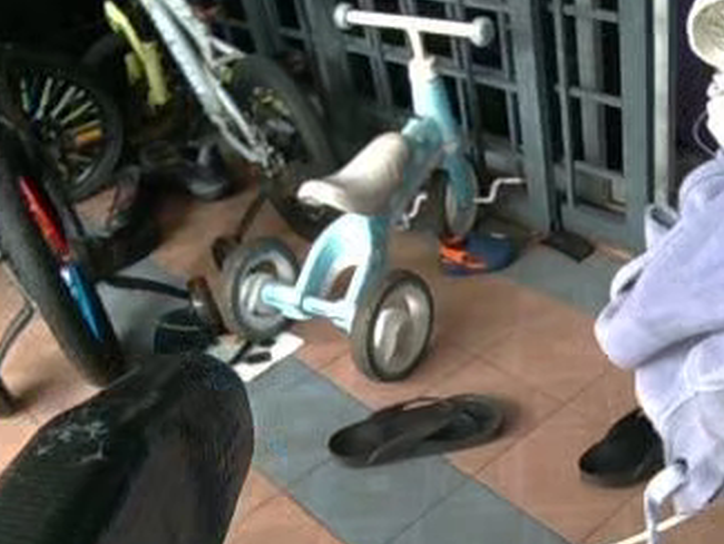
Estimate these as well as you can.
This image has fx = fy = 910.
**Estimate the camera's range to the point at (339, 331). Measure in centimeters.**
around 144.1 centimeters

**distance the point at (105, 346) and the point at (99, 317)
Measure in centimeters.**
around 7.1 centimeters

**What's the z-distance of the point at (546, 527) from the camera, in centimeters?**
around 103.7 centimeters

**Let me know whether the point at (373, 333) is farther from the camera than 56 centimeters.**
yes

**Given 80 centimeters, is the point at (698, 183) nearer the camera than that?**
yes

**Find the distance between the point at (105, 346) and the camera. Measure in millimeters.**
around 1370 millimeters

